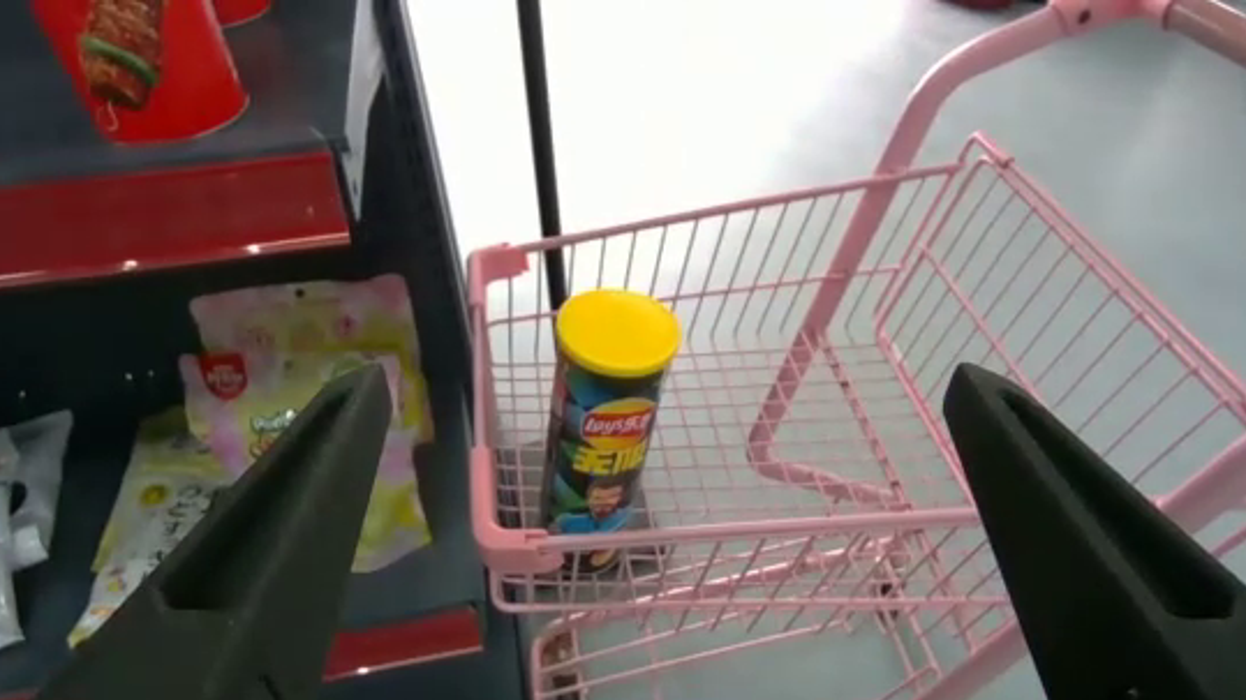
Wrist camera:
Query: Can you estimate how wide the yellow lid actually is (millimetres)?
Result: 65
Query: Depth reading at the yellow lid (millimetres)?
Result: 411
